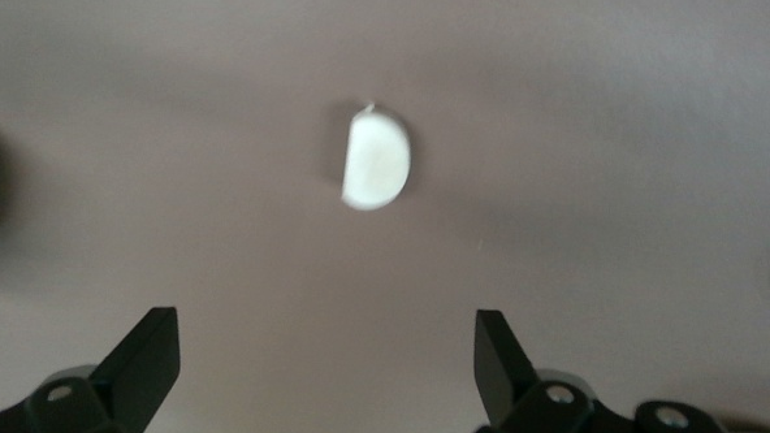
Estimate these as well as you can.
The horizontal and vertical correction to target the bun located at <372, 157> is 2.0 cm right and 4.2 cm up.
Along the tool axis, the bun located at <372, 157> sits beyond the tool tip by 16.7 cm.
